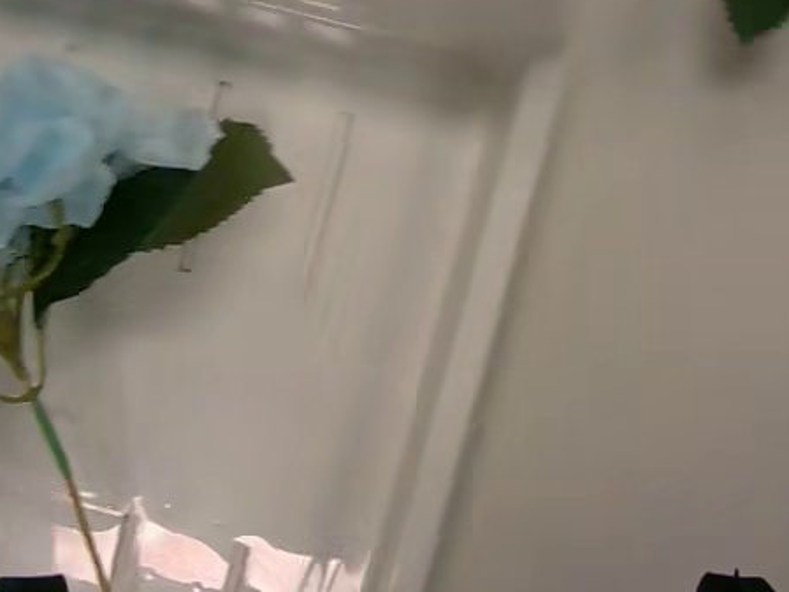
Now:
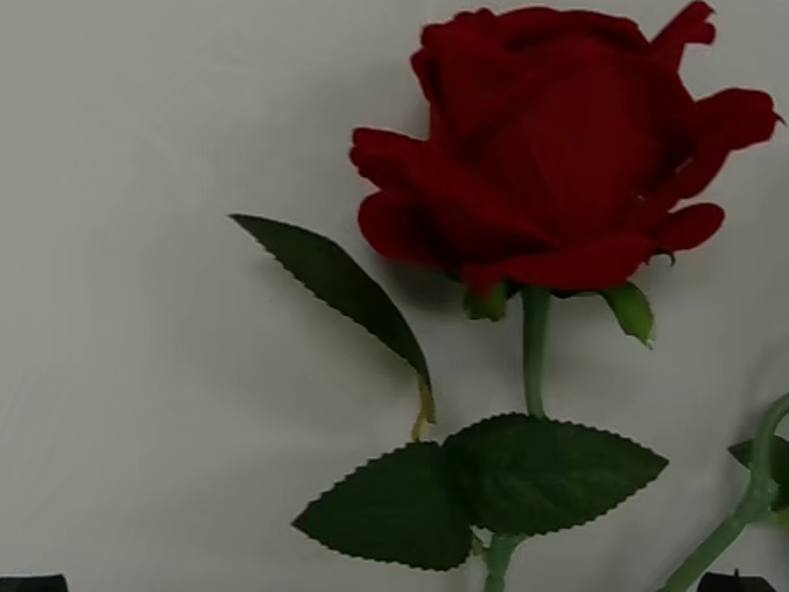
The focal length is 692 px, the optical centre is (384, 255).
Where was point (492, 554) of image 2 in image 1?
out of view
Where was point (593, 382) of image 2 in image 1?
out of view
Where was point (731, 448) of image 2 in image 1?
out of view
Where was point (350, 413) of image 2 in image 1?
out of view
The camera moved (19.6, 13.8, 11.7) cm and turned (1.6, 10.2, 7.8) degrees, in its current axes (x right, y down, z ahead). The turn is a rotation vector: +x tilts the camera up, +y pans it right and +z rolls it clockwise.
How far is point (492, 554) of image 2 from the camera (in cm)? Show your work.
Match in image 1: out of view, so can't triangulate
Depth: about 19.9 cm
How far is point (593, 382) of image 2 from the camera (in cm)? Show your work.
Match in image 1: out of view, so can't triangulate
Depth: about 20.6 cm
